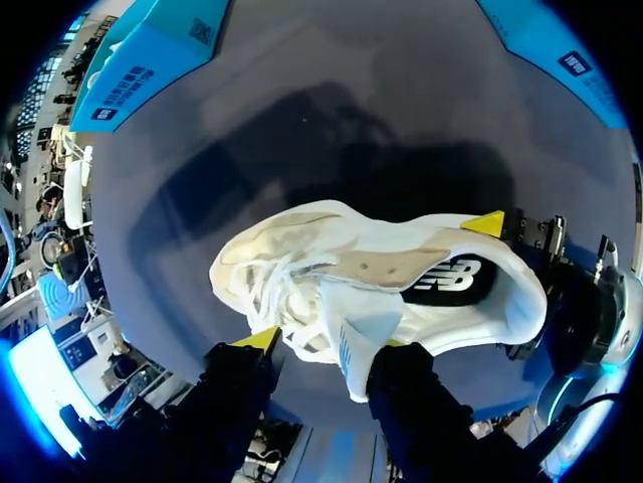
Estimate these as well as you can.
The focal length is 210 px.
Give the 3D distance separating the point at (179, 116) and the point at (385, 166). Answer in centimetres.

29.3 centimeters

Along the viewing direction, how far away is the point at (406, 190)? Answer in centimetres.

18.3 centimeters

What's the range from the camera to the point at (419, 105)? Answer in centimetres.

15.6 centimeters

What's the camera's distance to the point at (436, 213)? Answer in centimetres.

18.1 centimeters

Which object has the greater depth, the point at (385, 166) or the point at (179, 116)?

the point at (179, 116)

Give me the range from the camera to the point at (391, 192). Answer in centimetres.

18.7 centimeters

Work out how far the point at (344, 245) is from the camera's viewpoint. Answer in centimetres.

13.4 centimeters

